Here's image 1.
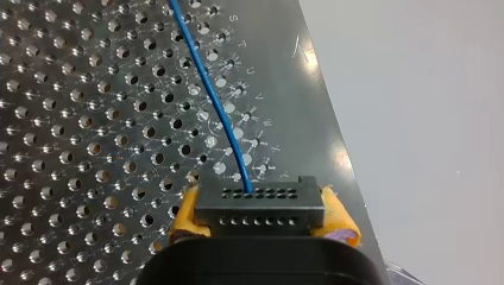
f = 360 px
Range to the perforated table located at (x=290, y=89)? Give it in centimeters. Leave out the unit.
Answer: 26.0
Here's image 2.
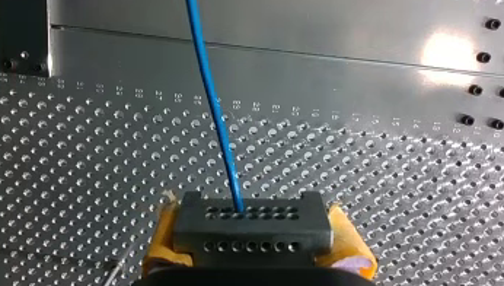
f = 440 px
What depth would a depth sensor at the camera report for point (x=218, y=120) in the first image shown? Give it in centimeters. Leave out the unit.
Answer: 25.8
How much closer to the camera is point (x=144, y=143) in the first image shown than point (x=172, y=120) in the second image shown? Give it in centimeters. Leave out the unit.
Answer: 19.6
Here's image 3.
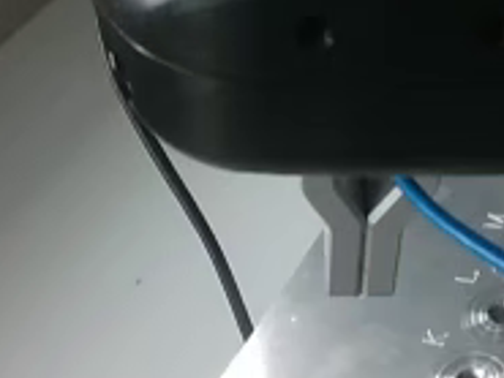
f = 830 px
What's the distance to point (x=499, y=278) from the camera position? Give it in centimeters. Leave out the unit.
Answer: 19.5
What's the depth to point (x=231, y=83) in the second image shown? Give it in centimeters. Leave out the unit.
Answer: 43.8
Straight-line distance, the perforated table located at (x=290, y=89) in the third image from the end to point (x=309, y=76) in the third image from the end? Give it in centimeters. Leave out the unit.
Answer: 1.7
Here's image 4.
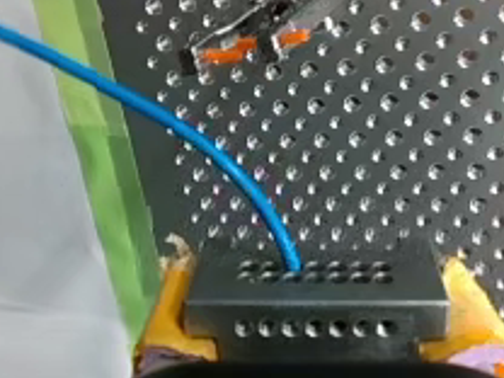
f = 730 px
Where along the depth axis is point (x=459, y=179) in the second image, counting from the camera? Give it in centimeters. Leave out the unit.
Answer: 45.3
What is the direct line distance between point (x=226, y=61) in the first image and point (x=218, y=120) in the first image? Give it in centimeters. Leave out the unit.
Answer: 4.4
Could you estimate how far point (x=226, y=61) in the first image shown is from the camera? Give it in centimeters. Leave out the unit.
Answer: 25.9
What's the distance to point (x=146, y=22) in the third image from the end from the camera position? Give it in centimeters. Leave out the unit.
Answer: 42.6
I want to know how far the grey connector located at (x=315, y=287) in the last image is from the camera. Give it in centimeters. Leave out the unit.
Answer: 11.5
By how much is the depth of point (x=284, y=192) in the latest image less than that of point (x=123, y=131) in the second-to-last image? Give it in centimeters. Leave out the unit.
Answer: 141.2
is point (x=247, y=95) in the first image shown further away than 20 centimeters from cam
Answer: yes
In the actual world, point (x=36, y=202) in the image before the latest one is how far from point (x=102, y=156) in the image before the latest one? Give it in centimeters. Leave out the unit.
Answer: 16.6
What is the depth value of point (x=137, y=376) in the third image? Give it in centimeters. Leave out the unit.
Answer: 121.3
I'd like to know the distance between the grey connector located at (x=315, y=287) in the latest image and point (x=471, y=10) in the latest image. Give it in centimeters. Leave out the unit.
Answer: 25.3
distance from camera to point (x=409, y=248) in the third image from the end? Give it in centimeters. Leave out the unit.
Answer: 47.7
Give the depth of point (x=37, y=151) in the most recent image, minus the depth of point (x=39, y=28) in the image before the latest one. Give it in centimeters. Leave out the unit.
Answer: -208.8
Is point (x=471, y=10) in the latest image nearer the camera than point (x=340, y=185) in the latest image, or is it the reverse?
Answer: point (x=471, y=10) in the latest image
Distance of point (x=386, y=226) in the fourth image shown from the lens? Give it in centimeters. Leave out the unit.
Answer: 40.4
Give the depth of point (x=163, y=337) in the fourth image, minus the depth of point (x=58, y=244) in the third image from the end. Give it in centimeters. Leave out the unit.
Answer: -38.1
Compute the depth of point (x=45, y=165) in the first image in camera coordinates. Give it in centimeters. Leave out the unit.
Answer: 25.2
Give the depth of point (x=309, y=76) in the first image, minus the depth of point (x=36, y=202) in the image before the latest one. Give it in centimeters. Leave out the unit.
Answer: -148.1
